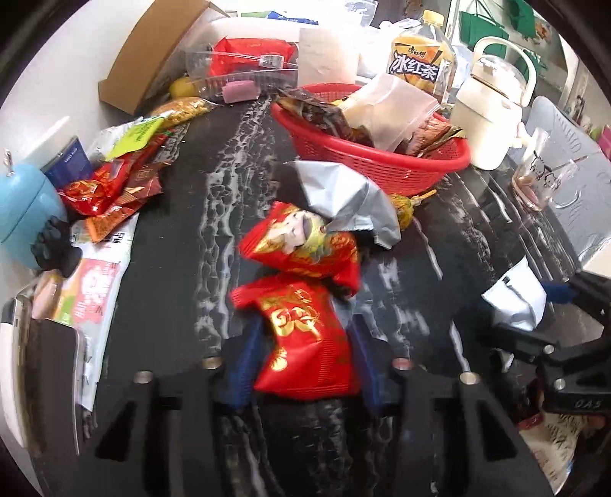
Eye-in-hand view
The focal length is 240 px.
Operator: Depth estimate for the red packet at (306, 344), please.
Robot: about 0.097 m
Operator: How much further from the lens than point (321, 227) is point (181, 169)?
Robot: about 0.083 m
Operator: closest to cam between point (205, 225) and point (337, 333)?
Robot: point (337, 333)
Operator: So how far away from us is point (238, 93) in this picture?
Robot: about 0.284 m
